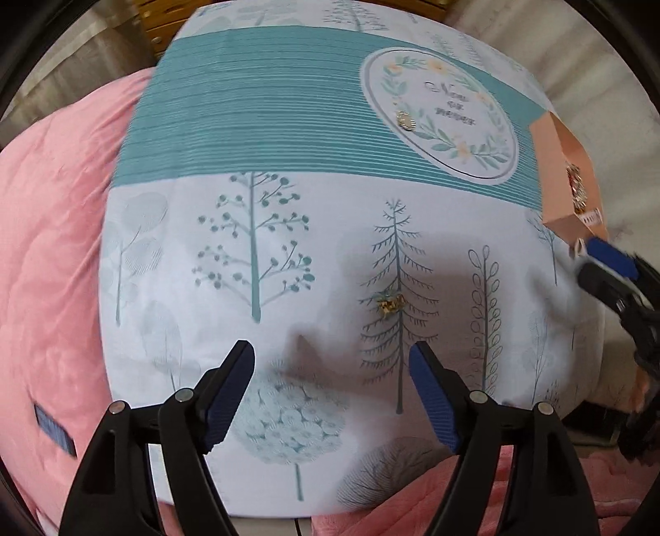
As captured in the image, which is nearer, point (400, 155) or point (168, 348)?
point (168, 348)

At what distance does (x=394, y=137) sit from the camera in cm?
18.9

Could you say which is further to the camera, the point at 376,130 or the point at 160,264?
the point at 376,130

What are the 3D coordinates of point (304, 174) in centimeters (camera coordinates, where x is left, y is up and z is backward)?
(1.8, 7.7, -17.5)

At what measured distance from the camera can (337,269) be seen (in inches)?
6.80

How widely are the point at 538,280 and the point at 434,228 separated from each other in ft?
0.48

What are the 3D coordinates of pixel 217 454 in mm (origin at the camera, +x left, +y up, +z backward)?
(87, -137, -149)

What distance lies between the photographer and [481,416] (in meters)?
0.06

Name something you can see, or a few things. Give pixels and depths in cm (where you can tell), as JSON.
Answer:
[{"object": "cloth", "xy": [255, 124], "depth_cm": 17.3}, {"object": "small gold brooch", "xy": [390, 304], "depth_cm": 17.6}, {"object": "pink quilt", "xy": [46, 255]}]

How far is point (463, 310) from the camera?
18.5cm

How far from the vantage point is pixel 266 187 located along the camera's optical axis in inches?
6.71

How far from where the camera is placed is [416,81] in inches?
7.92

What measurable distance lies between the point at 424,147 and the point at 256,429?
26.7 cm

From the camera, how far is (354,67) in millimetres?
192

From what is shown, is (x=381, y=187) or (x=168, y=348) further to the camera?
(x=381, y=187)

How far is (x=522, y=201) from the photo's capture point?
20.7 centimetres

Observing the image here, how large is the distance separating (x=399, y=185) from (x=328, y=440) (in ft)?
0.67

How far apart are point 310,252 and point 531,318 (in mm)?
230
